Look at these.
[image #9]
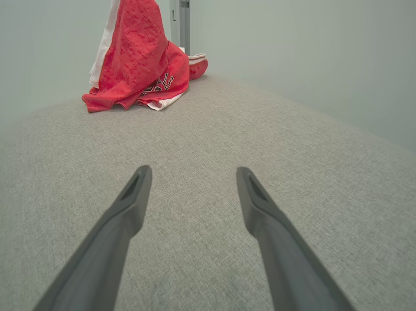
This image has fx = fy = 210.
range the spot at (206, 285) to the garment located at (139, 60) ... 12 inches
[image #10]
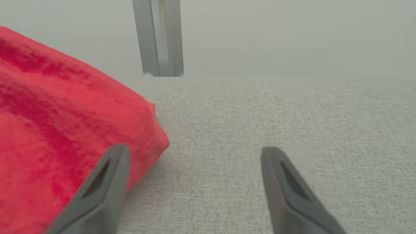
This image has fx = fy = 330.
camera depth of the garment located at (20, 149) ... 8 inches
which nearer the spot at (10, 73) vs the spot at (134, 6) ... the spot at (10, 73)
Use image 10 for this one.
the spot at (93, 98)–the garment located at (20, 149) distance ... 2 inches
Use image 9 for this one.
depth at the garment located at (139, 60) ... 12 inches
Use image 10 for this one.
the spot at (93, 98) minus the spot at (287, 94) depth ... -7 inches
